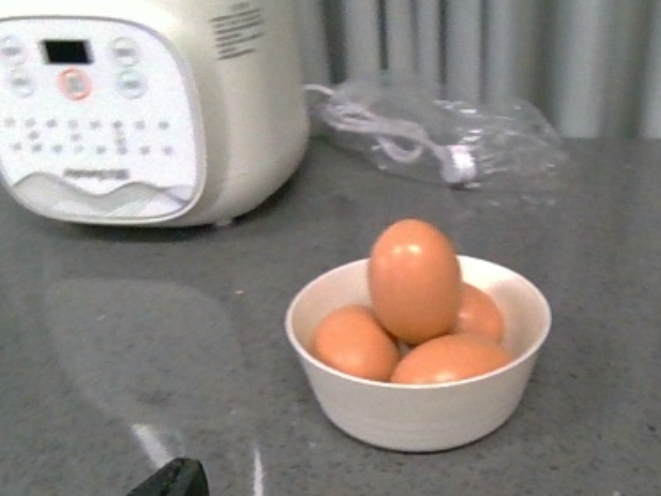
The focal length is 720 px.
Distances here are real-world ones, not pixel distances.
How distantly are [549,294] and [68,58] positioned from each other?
1.066ft

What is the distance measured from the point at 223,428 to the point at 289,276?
15.3 centimetres

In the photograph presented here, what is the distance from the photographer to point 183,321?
0.425 m

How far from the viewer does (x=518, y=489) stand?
0.909 feet

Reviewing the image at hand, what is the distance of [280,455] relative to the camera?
31.0 centimetres

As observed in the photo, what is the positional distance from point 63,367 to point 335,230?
214 mm

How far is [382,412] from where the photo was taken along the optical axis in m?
0.286

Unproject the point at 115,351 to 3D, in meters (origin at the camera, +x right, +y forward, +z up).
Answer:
(-0.115, 0.400, -0.057)

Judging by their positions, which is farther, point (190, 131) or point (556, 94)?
point (556, 94)

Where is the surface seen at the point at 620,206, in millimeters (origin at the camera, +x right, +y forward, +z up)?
(228, 543, 33)

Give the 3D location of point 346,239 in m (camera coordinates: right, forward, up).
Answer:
(0.012, 0.516, 0.006)

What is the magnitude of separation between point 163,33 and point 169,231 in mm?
151

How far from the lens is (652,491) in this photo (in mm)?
268

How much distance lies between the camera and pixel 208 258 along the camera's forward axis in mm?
501

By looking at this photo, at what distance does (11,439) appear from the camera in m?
0.339

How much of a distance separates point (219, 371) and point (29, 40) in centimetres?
24.3

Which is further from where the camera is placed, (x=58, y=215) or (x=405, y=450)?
(x=58, y=215)

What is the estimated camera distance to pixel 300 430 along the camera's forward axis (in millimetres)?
324

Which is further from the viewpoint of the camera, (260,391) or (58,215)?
(58,215)

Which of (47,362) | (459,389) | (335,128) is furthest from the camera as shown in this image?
(335,128)

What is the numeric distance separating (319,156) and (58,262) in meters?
0.267

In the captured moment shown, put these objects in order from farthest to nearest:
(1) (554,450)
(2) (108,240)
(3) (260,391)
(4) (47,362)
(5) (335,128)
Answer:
(5) (335,128) → (2) (108,240) → (4) (47,362) → (3) (260,391) → (1) (554,450)

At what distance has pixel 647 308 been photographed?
0.397m
